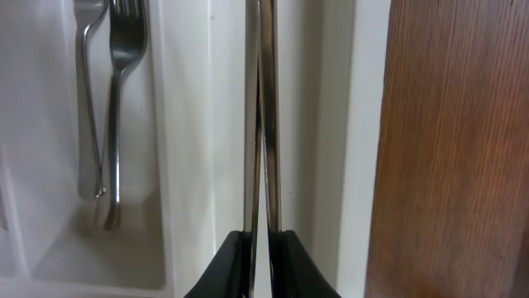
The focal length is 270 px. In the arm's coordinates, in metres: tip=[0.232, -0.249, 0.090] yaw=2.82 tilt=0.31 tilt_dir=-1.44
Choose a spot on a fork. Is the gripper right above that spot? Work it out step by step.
Fork: at (129, 59)
Going straight down, the gripper lands at: (282, 177)
Gap right in the picture ≈ -0.107 m
Gap up in the picture ≈ 0.077 m
Picture right, in the arm's axes = (cos(yaw), sin(yaw)) = (cos(2.82), sin(2.82)) = (-0.949, 0.316)
Picture up, in the arm's axes = (-sin(yaw), cos(yaw)) = (-0.316, -0.949)
Move = gap right · picture right + gap up · picture up = -0.107 · (-0.949, 0.316) + 0.077 · (-0.316, -0.949) = (0.077, -0.107) m
Target = tip + move = (0.232, -0.249) + (0.077, -0.107) = (0.309, -0.356) m
Length of the move = √(0.077² + (-0.107)²) = 0.132 m
Lined up (within 0.02 m)? 0.132 ≥ 0.02, so no
